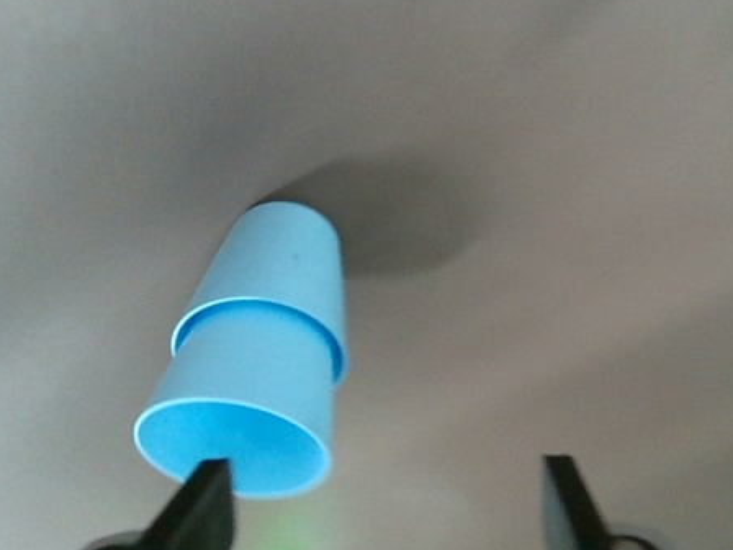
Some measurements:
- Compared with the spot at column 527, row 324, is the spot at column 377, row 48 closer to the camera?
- yep
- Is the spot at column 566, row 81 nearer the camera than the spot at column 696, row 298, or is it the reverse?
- the spot at column 566, row 81
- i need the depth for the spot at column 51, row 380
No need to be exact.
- ~17 inches
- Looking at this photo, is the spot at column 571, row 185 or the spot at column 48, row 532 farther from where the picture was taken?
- the spot at column 48, row 532
